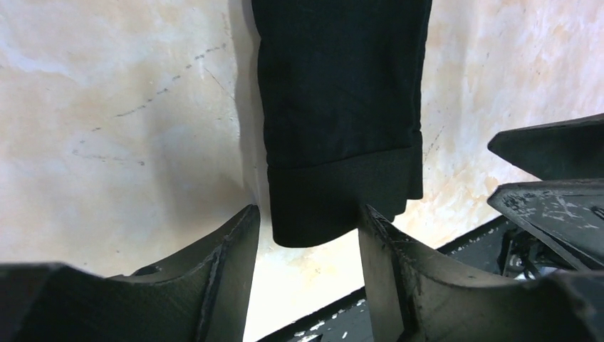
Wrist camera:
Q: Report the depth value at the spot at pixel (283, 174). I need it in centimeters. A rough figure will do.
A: Approx. 14 cm
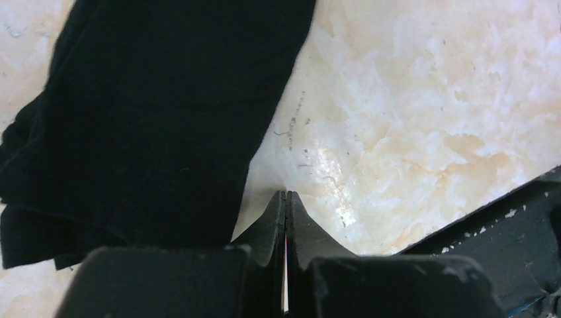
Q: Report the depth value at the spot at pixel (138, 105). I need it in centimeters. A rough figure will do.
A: Approx. 13 cm
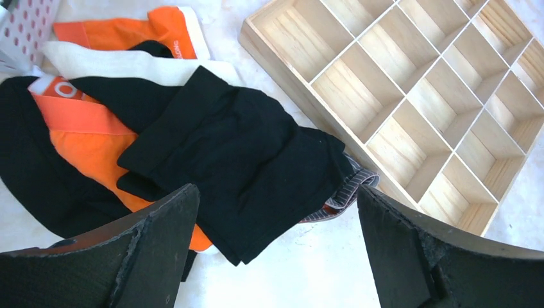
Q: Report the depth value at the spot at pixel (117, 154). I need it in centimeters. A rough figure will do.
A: Approx. 26 cm
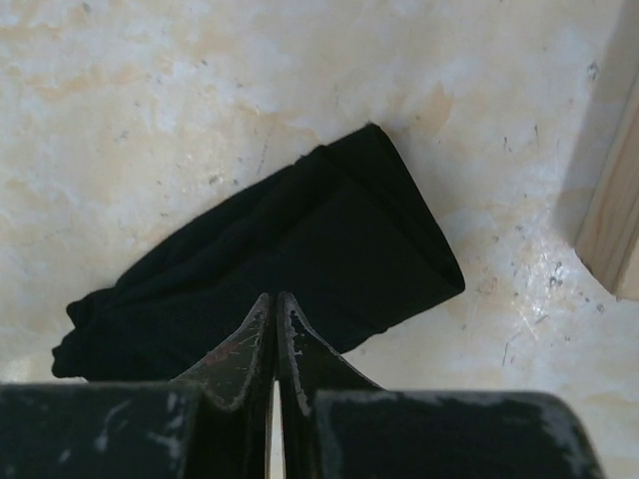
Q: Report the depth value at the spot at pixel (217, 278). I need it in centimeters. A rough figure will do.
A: Approx. 23 cm
